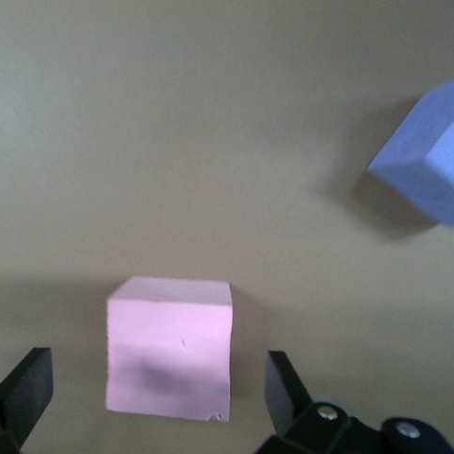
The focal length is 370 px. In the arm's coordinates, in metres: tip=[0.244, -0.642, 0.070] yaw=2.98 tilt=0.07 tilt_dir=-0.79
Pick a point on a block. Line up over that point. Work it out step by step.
Block: at (170, 325)
Where the gripper would land: (164, 353)
Error right in the picture ≈ 0.004 m
Error up in the picture ≈ 0.014 m
Picture right, in the arm's axes = (cos(yaw), sin(yaw)) = (cos(2.98), sin(2.98)) = (-0.987, 0.161)
Picture up, in the arm's axes = (-sin(yaw), cos(yaw)) = (-0.161, -0.987)
Move = error right * picture right + error up * picture up = 0.004 * (-0.987, 0.161) + 0.014 * (-0.161, -0.987) = (-0.006, -0.013) m
Goal = tip + move = (0.244, -0.642) + (-0.006, -0.013) = (0.238, -0.655) m
Distance to move = sqrt((-0.006)^2 + (-0.013)^2) = 0.014 m
Lined up already (within 0.02 m)? 0.014 < 0.02, so yes
